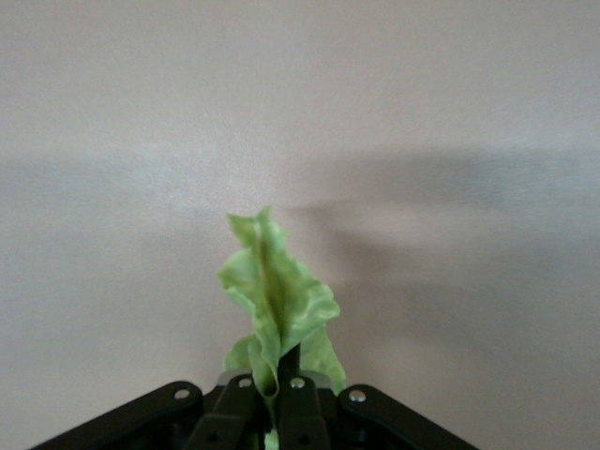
By my estimate, the lettuce seen at (277, 302) is 5 inches from the camera.
Checking the spot at (387, 210) against the spot at (158, 395), the farther from the camera turns out to be the spot at (387, 210).
The spot at (387, 210) lies at a distance from the lettuce seen at (277, 302) of about 4 inches.
